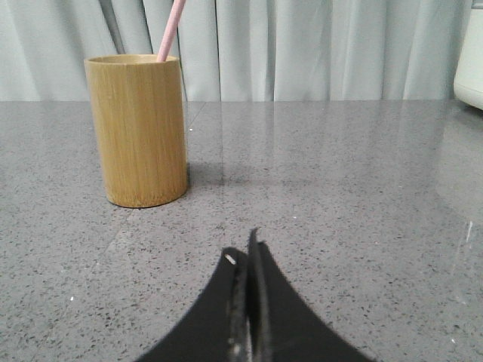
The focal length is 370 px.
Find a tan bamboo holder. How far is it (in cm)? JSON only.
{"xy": [134, 90], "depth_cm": 30.5}
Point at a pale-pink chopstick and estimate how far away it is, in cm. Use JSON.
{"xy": [176, 15], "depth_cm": 29.4}
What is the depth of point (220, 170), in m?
0.426
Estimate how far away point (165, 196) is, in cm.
35.0
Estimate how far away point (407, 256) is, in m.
0.271
